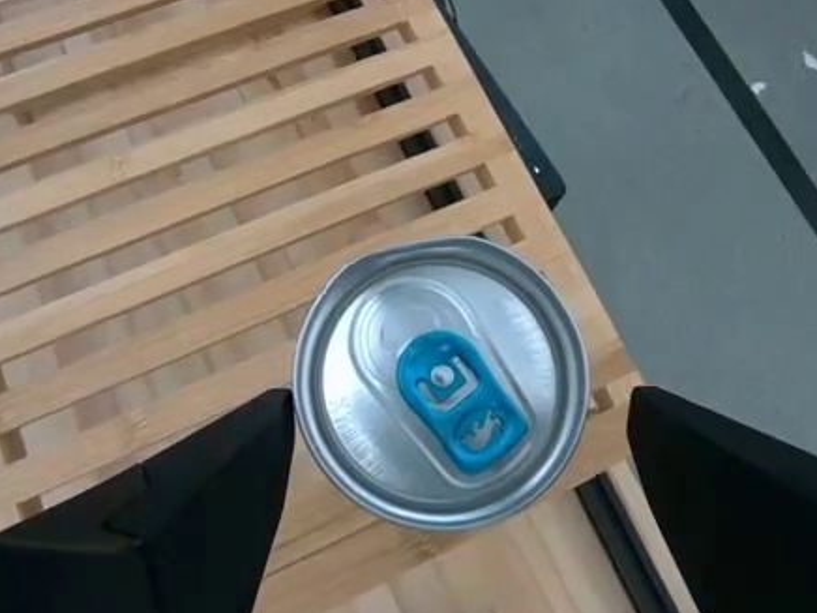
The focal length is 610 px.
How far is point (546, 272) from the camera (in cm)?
26.1
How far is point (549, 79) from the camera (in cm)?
149.1
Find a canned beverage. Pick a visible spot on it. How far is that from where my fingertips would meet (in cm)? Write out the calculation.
Where the fingertips would meet: at (468, 410), depth ≈ 10.9 cm
Canned beverage: at (439, 387), depth ≈ 10.5 cm
Forward = object depth - fingertip depth = 10.5 - 10.9 = -0.4 cm
Right of the fingertips ≈ -0.5 cm
Down from the fingertips ≈ -0.5 cm
Distance = √(forward² + right² + down²) = √((-0.4)² + (-0.5)² + (-0.5)²) = 0.8 cm
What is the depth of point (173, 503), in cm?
6.4
